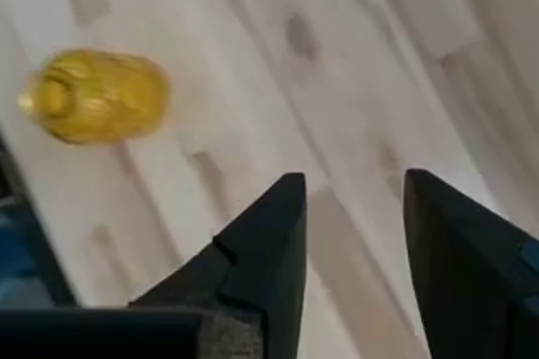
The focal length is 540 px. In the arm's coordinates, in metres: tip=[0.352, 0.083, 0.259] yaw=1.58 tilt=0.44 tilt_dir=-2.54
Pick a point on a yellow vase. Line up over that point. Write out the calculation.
Yellow vase: at (98, 94)
Going straight down, the gripper lands at: (420, 131)
Error right in the image ≈ -0.185 m
Error up in the image ≈ 0.023 m
Image right, in the arm's axes = (cos(yaw), sin(yaw)) = (cos(1.58), sin(1.58)) = (-0.009, 1.000)
Image up, in the arm's axes = (-sin(yaw), cos(yaw)) = (-1.000, -0.009)
Move = error right · image right + error up · image up = -0.185 · (-0.009, 1.000) + 0.023 · (-1.000, -0.009) = (-0.021, -0.185) m
New position = tip + move = (0.352, 0.083) + (-0.021, -0.185) = (0.331, -0.102) m
Length of the move = √((-0.021)² + (-0.185)²) = 0.186 m
Lined up before the move (within 0.02 m)? 0.186 ≥ 0.02, so no
